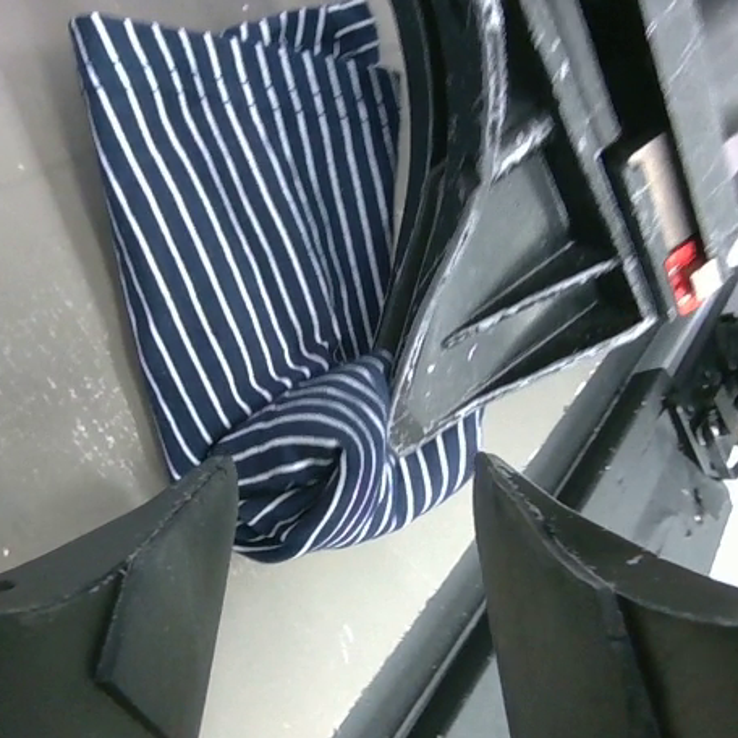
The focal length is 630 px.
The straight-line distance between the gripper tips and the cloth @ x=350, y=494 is 23 millimeters.
